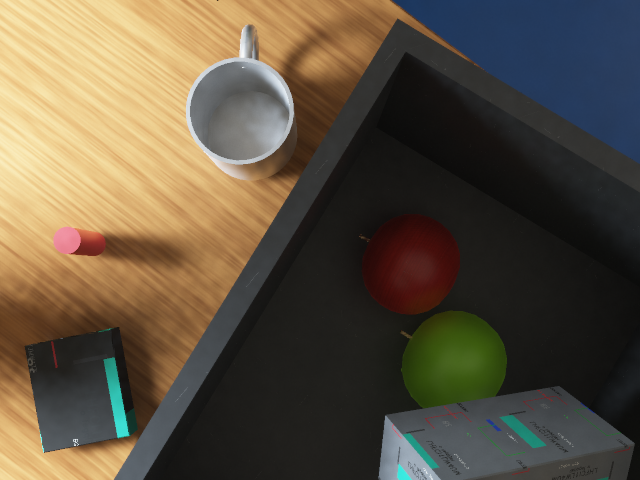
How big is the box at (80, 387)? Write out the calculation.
Physical span ≈ 8.7 cm
Endpoints: (71, 336), (91, 443)
Span in the image = sqrt((91 - 71)^2 + (443 - 336)^2) = 109 px
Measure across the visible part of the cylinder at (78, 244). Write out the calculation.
Physical span ≈ 2.0 cm
Endpoints: (78, 254), (80, 229)
Span in the image = sqrt((80 - 78)^2 + (254 - 229)^2) = 25 px
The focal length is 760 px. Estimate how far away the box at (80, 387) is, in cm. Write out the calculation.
Depth = focal length * physical span / span in the image = 760 * 8.7 / 109 = 60.7 cm
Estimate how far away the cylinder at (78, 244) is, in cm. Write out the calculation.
Depth = focal length * physical span / span in the image = 760 * 2.0 / 25 = 60.8 cm
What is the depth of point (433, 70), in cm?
42.6
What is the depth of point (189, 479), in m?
0.625
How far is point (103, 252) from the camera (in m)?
0.637
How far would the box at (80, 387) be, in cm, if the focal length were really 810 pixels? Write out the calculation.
Depth = focal length * physical span / span in the image = 810 * 8.7 / 109 = 64.7 cm
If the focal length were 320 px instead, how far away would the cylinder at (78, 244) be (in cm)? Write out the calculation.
Depth = focal length * physical span / span in the image = 320 * 2.0 / 25 = 25.6 cm
